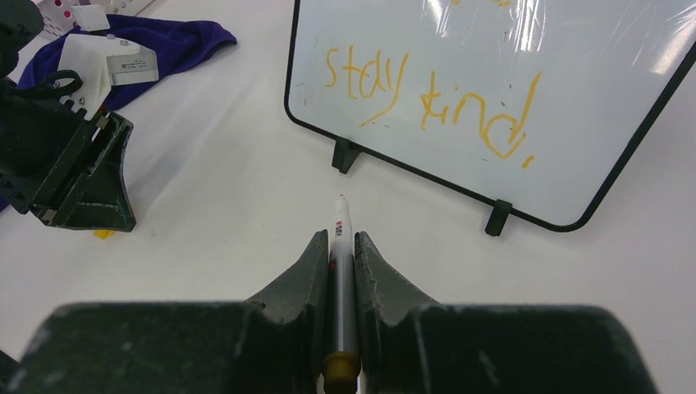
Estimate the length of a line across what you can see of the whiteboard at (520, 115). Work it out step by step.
Physical size ~ 30.3 cm
Edges: (289, 115), (657, 115)
Size in pixels = 657 - 289 = 368 px
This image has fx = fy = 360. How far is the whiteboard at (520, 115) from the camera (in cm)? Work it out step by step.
Distance = focal length * physical size / size in pixels = 360 * 30.3 / 368 = 29.6 cm
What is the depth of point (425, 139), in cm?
31.3
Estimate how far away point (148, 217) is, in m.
0.362
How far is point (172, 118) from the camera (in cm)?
42.9
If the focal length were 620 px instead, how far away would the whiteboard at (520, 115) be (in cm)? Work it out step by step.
Distance = focal length * physical size / size in pixels = 620 * 30.3 / 368 = 51.0 cm
